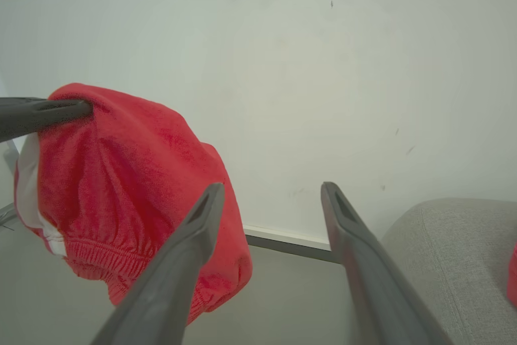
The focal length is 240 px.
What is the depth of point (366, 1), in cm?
38.1
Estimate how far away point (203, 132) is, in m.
0.571
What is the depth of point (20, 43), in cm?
58.6
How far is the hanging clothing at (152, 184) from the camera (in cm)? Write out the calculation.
Real size ≈ 15.0 cm
Edge pixels: (75, 274), (195, 135)
Size in the image = √((195 - 75)² + (274 - 135)²) = 184 px
Distance from the camera = focal length × real size / size in the image = 240 × 15.0 / 184 = 19.6 cm
